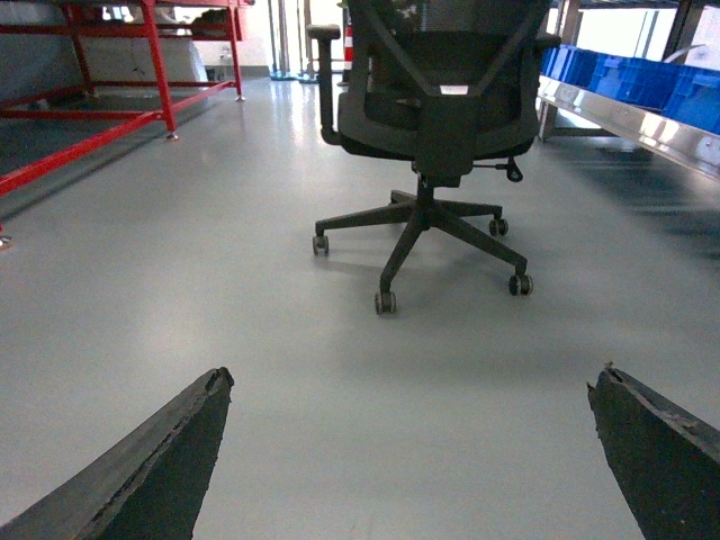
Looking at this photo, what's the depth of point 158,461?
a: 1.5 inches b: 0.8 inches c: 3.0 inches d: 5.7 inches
c

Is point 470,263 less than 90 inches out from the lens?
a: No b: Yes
b

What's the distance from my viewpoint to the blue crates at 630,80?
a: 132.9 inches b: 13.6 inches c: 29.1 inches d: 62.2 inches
d

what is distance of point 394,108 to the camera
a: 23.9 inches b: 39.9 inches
b

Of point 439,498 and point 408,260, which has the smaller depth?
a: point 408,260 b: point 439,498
b

